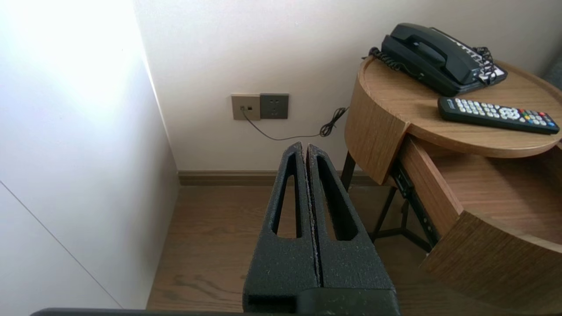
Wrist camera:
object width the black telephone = 10 cm
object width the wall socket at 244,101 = 9 cm
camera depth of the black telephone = 53 cm
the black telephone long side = 24 cm
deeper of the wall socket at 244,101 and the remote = the wall socket
